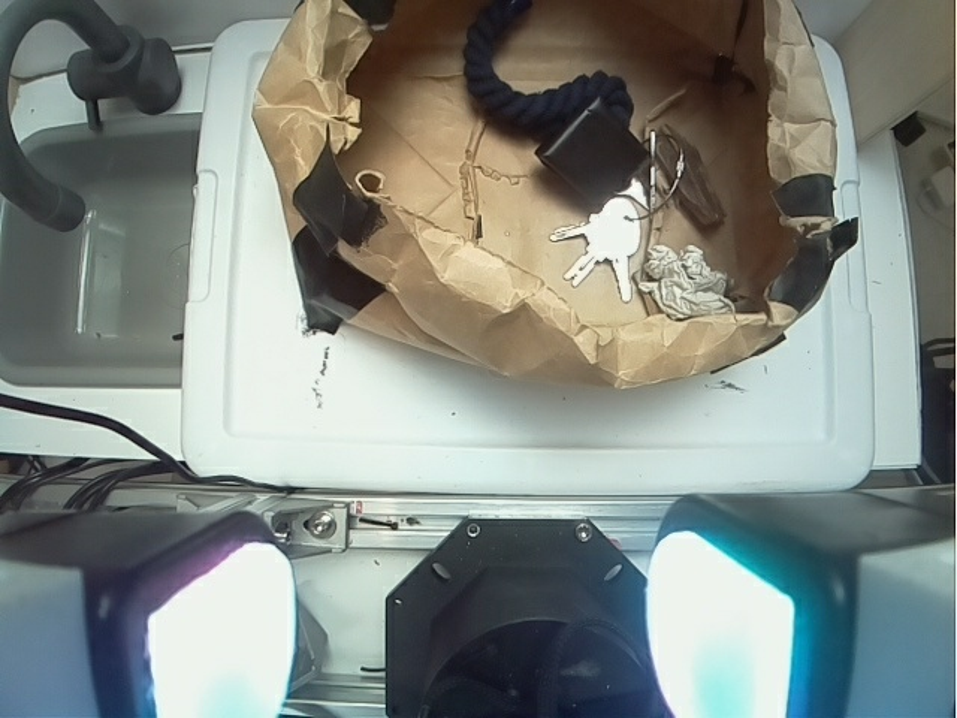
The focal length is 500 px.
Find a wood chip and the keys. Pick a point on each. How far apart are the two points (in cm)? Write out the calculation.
Wood chip: at (691, 178), depth ≈ 28.8 cm
Keys: at (606, 246), depth ≈ 29.5 cm
Offset in the image plane ≈ 6.4 cm
Depth offset = 29.5 - 28.8 = 0.7 cm
Straight-line distance = sqrt(offset in the image plane^2 + depth offset^2) = sqrt(6.4^2 + 0.7^2) = 6.4 cm
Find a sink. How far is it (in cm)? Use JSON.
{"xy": [91, 255], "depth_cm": 30.3}
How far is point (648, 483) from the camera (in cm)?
28.5
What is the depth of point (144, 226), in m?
0.304
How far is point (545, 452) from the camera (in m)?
0.286
